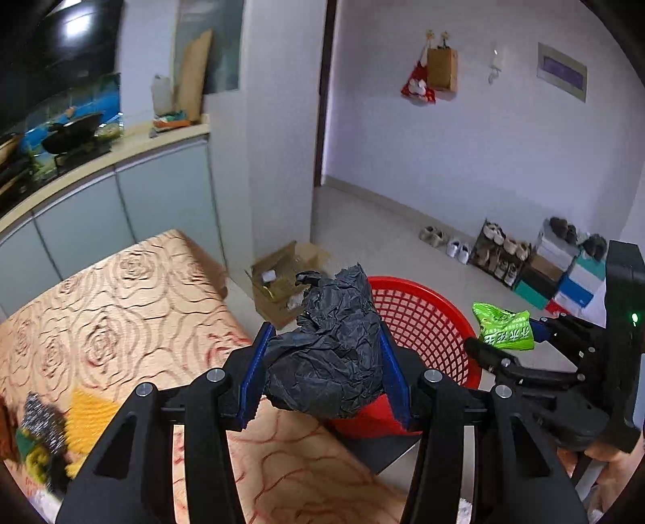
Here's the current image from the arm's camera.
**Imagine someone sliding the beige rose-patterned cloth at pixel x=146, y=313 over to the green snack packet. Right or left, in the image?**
right

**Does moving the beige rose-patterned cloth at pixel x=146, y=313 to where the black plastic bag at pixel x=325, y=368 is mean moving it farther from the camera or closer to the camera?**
closer

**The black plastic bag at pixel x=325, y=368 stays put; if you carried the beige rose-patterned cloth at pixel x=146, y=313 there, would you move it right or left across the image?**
right

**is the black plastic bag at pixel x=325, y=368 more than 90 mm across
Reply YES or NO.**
NO

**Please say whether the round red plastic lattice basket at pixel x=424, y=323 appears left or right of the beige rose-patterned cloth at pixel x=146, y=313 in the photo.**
right

